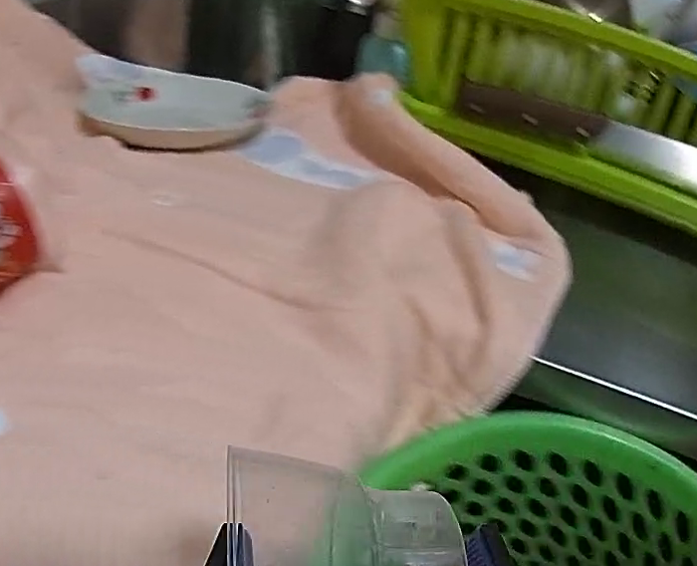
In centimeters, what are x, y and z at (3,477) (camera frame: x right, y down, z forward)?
(-14.5, 7.5, 21.8)

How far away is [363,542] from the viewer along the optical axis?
11.3 cm

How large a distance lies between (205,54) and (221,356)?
0.481 metres

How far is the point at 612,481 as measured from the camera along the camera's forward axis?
0.342m

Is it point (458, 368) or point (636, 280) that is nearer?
point (458, 368)

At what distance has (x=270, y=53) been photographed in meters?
0.673

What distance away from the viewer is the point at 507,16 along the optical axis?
450mm

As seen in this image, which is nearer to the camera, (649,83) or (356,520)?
(356,520)

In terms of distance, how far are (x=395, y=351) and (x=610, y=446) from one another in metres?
0.148

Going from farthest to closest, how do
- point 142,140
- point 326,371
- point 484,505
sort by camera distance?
point 142,140 → point 484,505 → point 326,371

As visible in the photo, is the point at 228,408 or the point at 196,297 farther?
the point at 196,297

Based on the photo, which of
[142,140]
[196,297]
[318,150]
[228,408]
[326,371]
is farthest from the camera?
[318,150]

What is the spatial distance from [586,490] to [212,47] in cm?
59.2

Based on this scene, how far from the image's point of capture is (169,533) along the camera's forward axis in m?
0.210

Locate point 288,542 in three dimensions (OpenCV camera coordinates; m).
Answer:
(-0.011, 0.048, 0.106)

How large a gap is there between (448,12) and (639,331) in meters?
0.293

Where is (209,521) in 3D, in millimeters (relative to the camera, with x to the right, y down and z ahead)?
(-54, 89, 218)

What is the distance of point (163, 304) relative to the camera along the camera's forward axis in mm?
323

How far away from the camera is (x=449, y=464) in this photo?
1.084ft

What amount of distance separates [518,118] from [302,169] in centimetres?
18.2

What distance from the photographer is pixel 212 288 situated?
339 millimetres

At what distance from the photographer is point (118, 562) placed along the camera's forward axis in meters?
0.197

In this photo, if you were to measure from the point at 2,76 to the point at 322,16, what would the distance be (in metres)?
0.363
